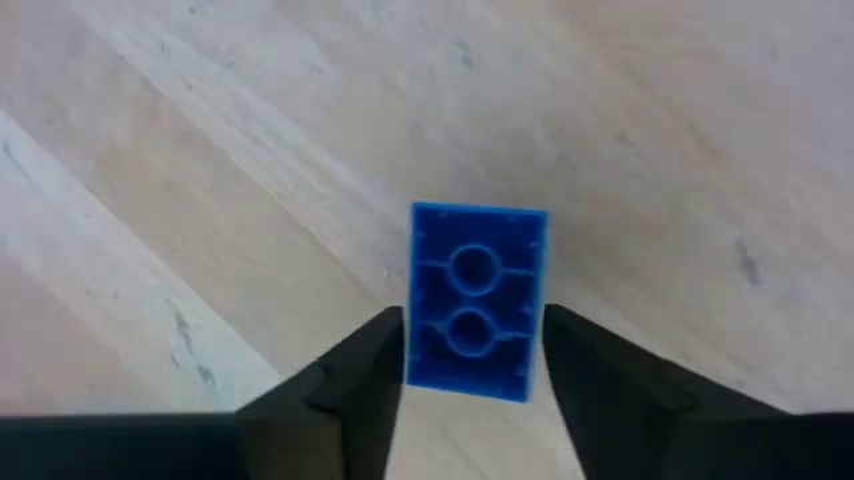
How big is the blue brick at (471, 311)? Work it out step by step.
Actual size ≈ 4.4 cm
Opposite edges: (465, 394), (479, 207)
Apparent size = √((479 − 465)² + (394 − 207)²) = 188 px
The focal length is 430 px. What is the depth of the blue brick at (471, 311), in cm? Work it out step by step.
Distance = focal length × actual size / apparent size = 430 × 4.4 / 188 = 10.1 cm
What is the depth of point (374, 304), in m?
0.136
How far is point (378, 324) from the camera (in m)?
0.093
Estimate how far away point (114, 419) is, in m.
0.035
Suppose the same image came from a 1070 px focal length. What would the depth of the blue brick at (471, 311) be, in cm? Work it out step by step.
Distance = focal length × actual size / apparent size = 1070 × 4.4 / 188 = 25.0 cm
